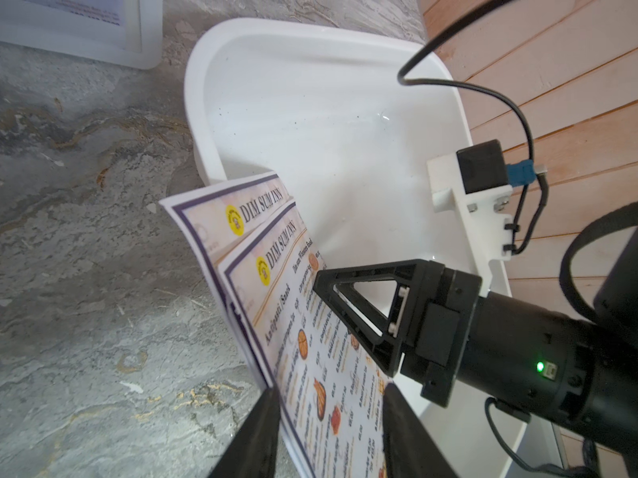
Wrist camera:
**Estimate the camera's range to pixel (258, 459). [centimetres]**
about 6.7 centimetres

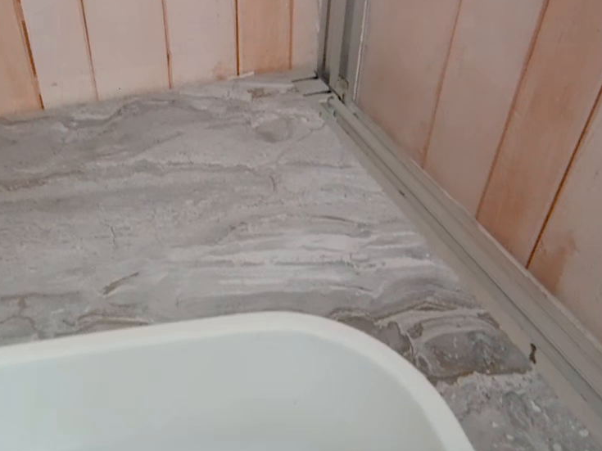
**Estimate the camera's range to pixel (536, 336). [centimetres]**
about 31.1 centimetres

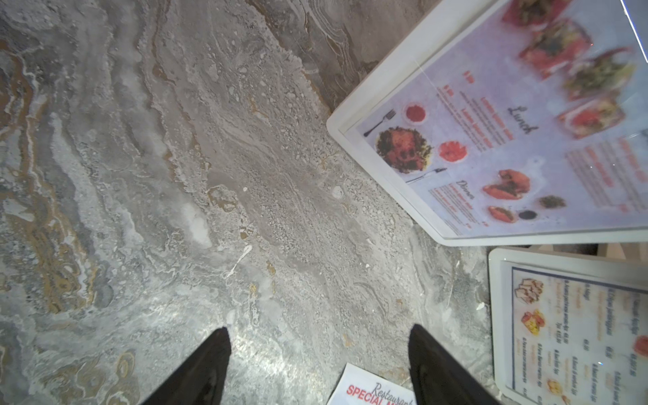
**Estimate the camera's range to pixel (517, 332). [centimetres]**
about 24.2 centimetres

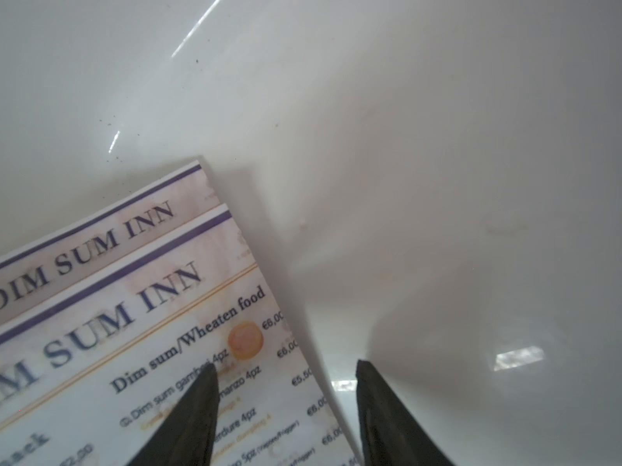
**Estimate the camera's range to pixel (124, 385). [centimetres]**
about 9.6 centimetres

